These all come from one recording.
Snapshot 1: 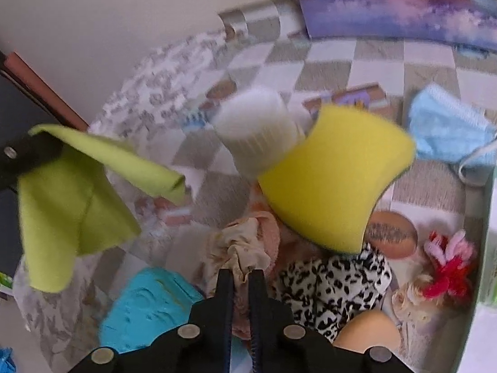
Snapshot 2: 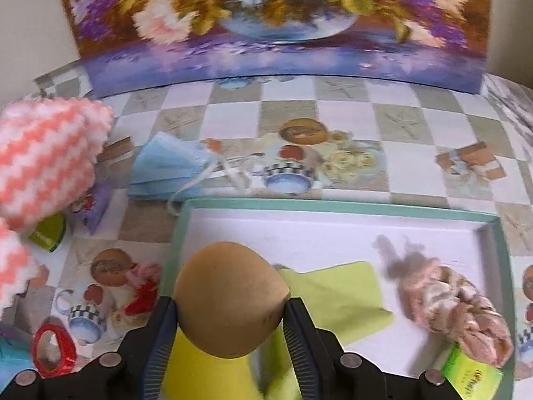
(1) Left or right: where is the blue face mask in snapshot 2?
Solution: Left
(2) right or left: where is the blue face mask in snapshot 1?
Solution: Right
